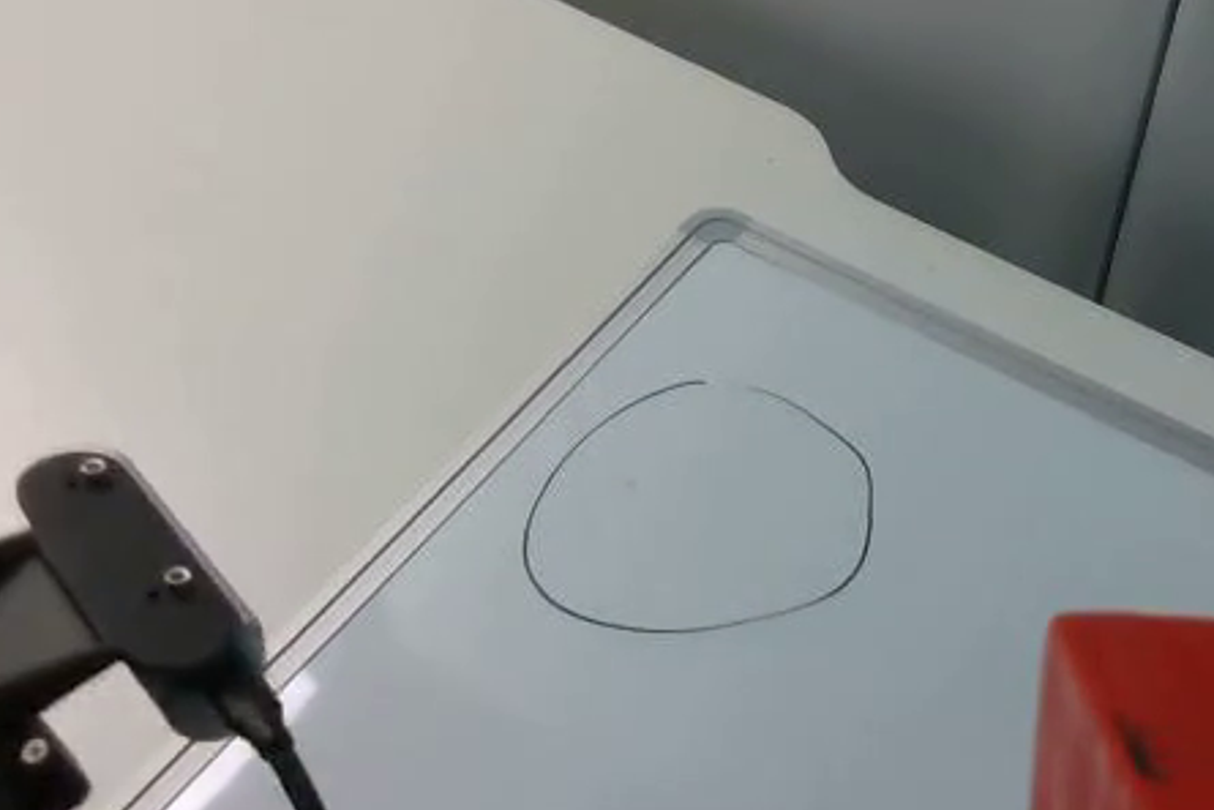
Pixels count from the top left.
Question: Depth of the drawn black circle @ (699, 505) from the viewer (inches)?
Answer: 25.3 inches.

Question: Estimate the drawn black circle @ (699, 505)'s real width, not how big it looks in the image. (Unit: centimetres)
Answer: 13.3 centimetres.

